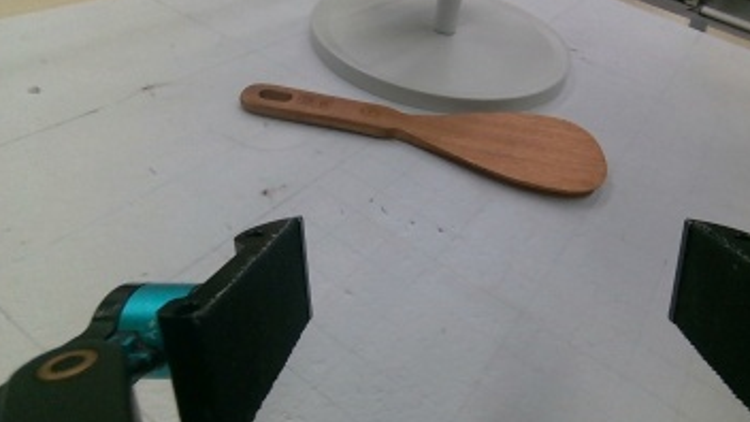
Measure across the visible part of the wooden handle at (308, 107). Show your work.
Actual size ≈ 9.6 cm
Opposite edges: (241, 94), (400, 125)
Size in the image = √((400 - 241)² + (125 - 94)²) = 162 px
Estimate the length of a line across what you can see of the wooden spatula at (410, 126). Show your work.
Actual size ≈ 22.1 cm
Opposite edges: (244, 93), (605, 165)
Size in the image = √((605 - 244)² + (165 - 93)²) = 368 px
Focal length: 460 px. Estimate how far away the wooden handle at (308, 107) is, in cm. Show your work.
Distance from the camera = focal length · actual size / size in the image = 460 · 9.6 / 162 = 27.3 cm
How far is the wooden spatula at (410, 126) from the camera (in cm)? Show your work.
Distance from the camera = focal length · actual size / size in the image = 460 · 22.1 / 368 = 27.6 cm
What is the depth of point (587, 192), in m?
0.27
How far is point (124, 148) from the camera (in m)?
0.24
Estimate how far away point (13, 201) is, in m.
0.20
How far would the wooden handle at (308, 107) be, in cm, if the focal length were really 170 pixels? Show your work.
Distance from the camera = focal length · actual size / size in the image = 170 · 9.6 / 162 = 10.1 cm
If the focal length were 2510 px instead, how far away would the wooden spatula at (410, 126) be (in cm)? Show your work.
Distance from the camera = focal length · actual size / size in the image = 2510 · 22.1 / 368 = 150.7 cm
